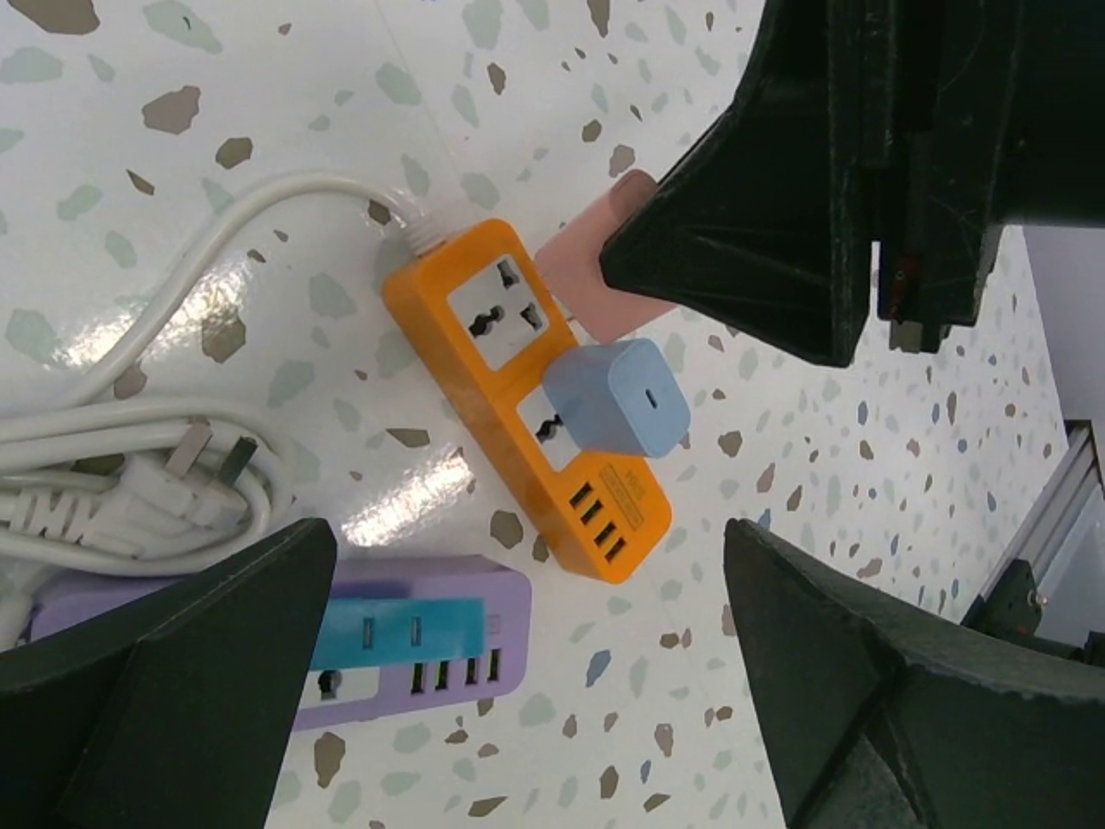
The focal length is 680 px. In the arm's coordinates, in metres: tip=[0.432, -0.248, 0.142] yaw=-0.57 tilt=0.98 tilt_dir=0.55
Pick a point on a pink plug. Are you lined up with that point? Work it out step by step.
Pink plug: pixel (608, 311)
Spot straight below the gripper: (353, 485)
Gap right in the picture: about 0.057 m
Gap up in the picture: about 0.060 m
Picture right, in the arm's axes = (cos(yaw), sin(yaw)) = (cos(-0.57), sin(-0.57)) = (0.842, -0.540)
Picture up, in the arm's axes = (-sin(yaw), cos(yaw)) = (0.540, 0.842)
Move = gap right * picture right + gap up * picture up = 0.057 * (0.842, -0.540) + 0.060 * (0.540, 0.842) = (0.080, 0.020) m
New position = tip + move = (0.432, -0.248) + (0.080, 0.020) = (0.512, -0.228) m
Distance to move = sqrt(0.080^2 + 0.020^2) = 0.082 m
Lined up (within 0.02 m)? 0.082 >= 0.02, so no
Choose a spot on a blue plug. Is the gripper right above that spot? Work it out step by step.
Blue plug: pixel (366, 631)
Spot straight below the gripper: (353, 485)
Gap right in the picture: about -0.022 m
Gap up in the picture: about -0.030 m
Picture right, in the arm's axes = (cos(yaw), sin(yaw)) = (cos(-0.57), sin(-0.57)) = (0.842, -0.540)
Picture up, in the arm's axes = (-sin(yaw), cos(yaw)) = (0.540, 0.842)
Move = gap right * picture right + gap up * picture up = -0.022 * (0.842, -0.540) + (-0.030) * (0.540, 0.842) = (-0.035, -0.013) m
New position = tip + move = (0.432, -0.248) + (-0.035, -0.013) = (0.397, -0.261) m
Distance to move = sqrt((-0.035)^2 + (-0.013)^2) = 0.037 m
Lined up (within 0.02 m)? 0.037 >= 0.02, so no
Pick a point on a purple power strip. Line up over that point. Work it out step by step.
Purple power strip: pixel (75, 596)
Spot straight below the gripper: (353, 485)
Gap right in the picture: about -0.086 m
Gap up in the picture: about -0.024 m
Picture right, in the arm's axes = (cos(yaw), sin(yaw)) = (cos(-0.57), sin(-0.57)) = (0.842, -0.540)
Picture up, in the arm's axes = (-sin(yaw), cos(yaw)) = (0.540, 0.842)
Move = gap right * picture right + gap up * picture up = -0.086 * (0.842, -0.540) + (-0.024) * (0.540, 0.842) = (-0.085, 0.026) m
New position = tip + move = (0.432, -0.248) + (-0.085, 0.026) = (0.347, -0.222) m
Distance to move = sqrt((-0.085)^2 + 0.026^2) = 0.089 m
Lined up before the move (within 0.02 m)? 0.089 >= 0.02, so no
